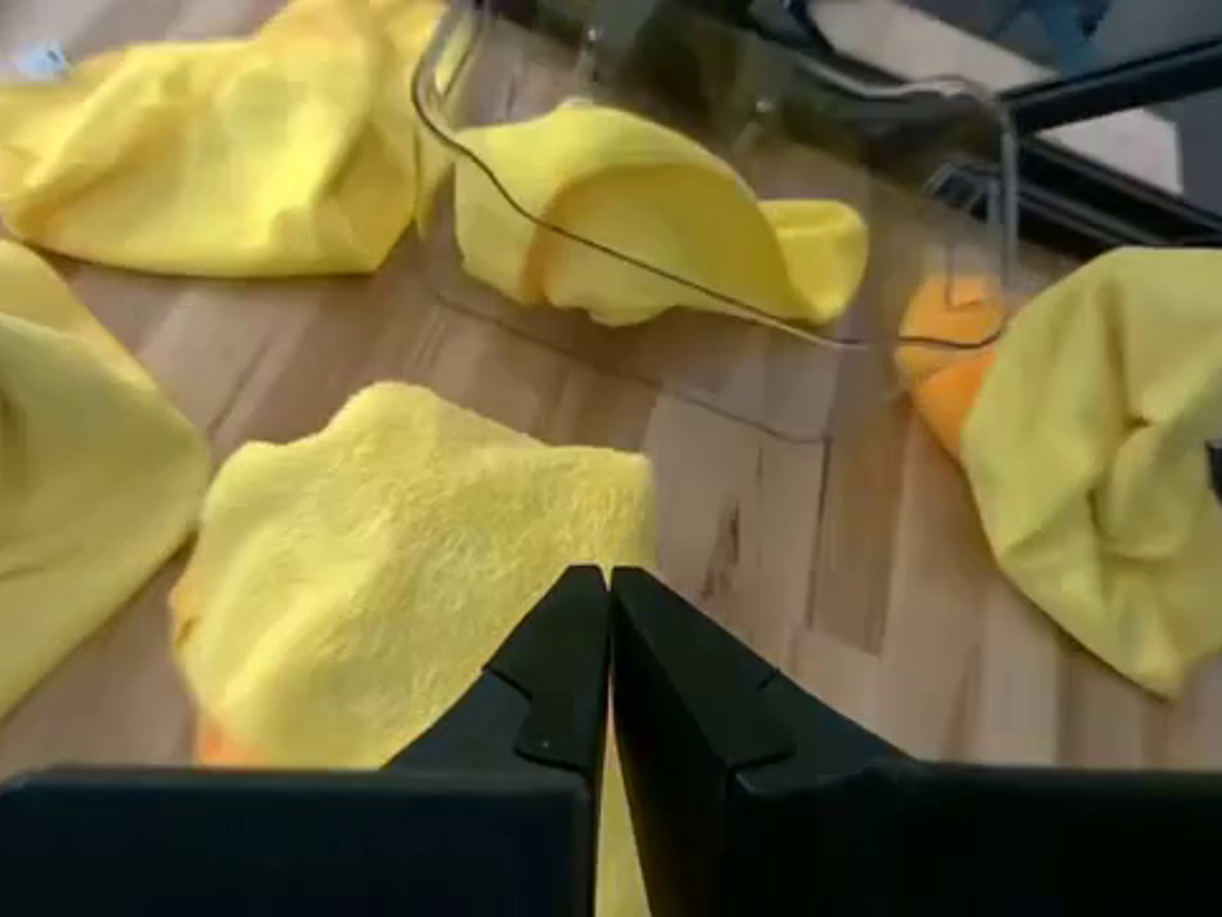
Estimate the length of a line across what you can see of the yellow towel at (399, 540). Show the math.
Real span: about 14.8 cm
Edge pixels: (193, 695), (534, 440)
Apparent span = sqrt((534 - 193)^2 + (695 - 440)^2) = 426 px
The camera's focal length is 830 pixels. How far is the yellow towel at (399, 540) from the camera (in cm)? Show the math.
Depth = focal length * real span / apparent span = 830 * 14.8 / 426 = 28.8 cm
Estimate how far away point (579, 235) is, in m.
0.339
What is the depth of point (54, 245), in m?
0.358
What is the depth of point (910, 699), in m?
0.364
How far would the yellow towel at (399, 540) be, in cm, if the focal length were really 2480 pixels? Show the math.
Depth = focal length * real span / apparent span = 2480 * 14.8 / 426 = 86.2 cm
